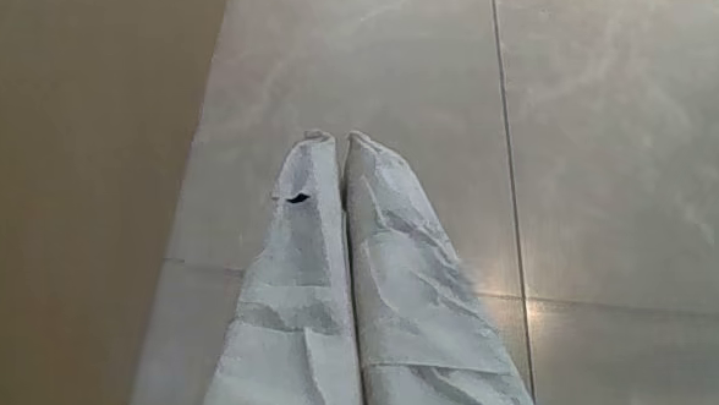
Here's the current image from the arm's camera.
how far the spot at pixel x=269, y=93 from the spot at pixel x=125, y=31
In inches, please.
17.4 inches

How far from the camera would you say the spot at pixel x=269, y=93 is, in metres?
1.085 metres

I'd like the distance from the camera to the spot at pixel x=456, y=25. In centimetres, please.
121.2 centimetres

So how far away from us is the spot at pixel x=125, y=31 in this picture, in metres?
0.649 metres

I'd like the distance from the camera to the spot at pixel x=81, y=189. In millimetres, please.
560 millimetres

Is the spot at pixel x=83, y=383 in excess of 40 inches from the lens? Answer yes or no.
no

